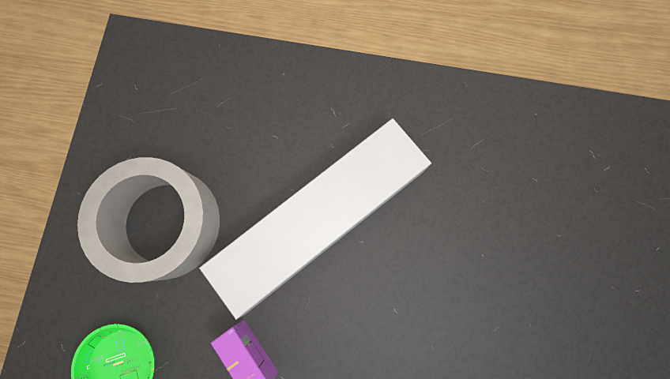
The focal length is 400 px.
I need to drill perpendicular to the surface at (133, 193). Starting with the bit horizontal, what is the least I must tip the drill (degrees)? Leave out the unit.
0

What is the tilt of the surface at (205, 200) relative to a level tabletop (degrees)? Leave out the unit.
89

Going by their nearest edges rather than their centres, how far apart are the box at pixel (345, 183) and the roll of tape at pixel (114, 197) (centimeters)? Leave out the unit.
1.1

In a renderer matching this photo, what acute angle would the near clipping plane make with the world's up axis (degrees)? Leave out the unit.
80

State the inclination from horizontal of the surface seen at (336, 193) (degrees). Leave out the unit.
0

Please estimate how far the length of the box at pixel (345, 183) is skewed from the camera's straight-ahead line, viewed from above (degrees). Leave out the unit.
56

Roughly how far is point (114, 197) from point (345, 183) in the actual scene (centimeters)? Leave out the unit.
20.8

